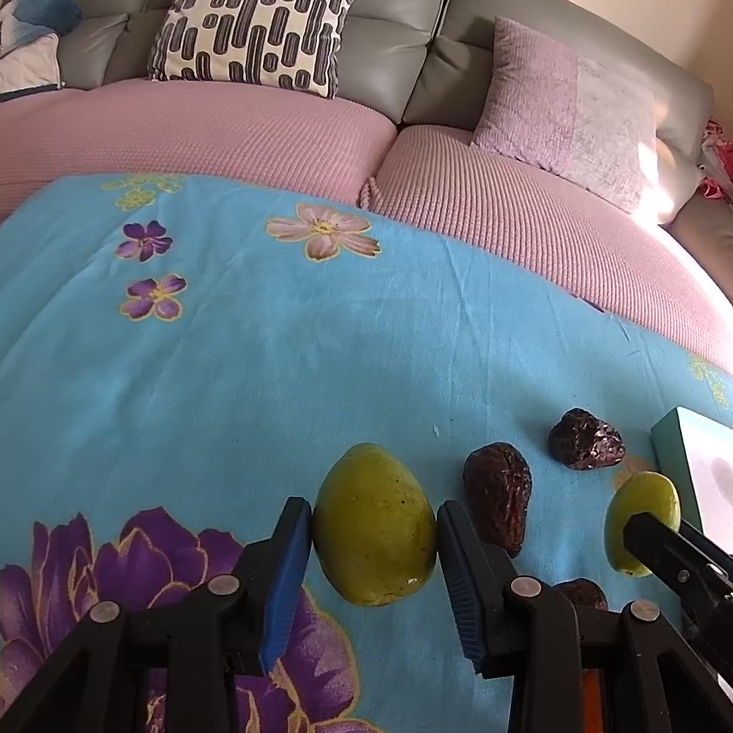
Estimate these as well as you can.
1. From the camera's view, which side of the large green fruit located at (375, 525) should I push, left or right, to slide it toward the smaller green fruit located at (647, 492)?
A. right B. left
B. left
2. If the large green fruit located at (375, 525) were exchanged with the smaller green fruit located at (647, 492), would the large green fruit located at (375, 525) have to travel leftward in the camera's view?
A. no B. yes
A. no
